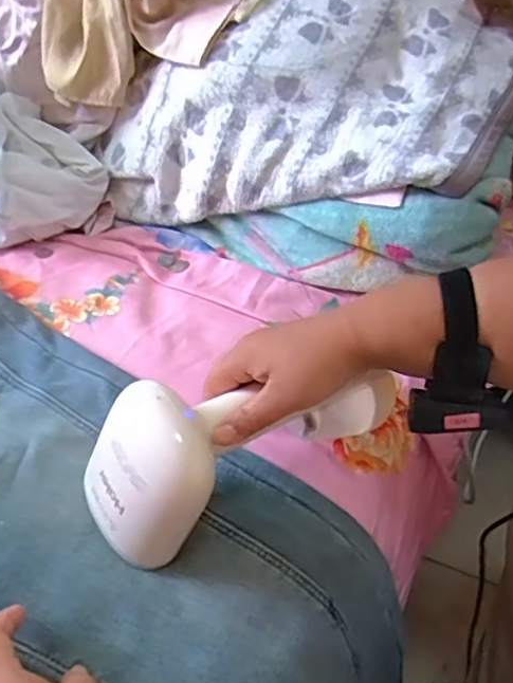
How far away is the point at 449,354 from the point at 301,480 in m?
0.19

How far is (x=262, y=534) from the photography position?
482mm

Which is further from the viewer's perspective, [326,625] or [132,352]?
[132,352]

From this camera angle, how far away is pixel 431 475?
2.079ft

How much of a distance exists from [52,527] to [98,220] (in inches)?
15.94

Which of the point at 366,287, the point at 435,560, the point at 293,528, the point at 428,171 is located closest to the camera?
the point at 293,528

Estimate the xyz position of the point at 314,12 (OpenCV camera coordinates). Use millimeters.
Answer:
(64, -353, 693)

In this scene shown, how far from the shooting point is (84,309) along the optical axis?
644mm

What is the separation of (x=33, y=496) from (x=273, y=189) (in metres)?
0.37

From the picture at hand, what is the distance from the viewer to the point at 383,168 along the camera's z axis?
61.2cm

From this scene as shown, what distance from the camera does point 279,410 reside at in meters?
0.43

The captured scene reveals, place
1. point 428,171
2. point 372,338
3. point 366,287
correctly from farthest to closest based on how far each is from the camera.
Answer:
point 366,287 > point 428,171 > point 372,338

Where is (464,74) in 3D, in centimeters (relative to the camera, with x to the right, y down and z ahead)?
(22.3, -28.4, 67.5)

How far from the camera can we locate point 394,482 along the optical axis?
578mm

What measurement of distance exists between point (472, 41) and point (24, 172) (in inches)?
19.81

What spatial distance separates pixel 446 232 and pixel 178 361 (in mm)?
285

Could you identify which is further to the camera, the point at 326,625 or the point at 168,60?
the point at 168,60

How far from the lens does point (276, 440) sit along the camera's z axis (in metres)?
0.54

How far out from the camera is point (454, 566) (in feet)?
3.44

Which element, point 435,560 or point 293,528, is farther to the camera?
point 435,560

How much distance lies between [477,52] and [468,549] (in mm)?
759

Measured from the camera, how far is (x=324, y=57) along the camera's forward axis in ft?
2.20

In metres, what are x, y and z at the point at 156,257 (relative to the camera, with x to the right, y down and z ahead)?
(-0.110, -0.092, 0.723)
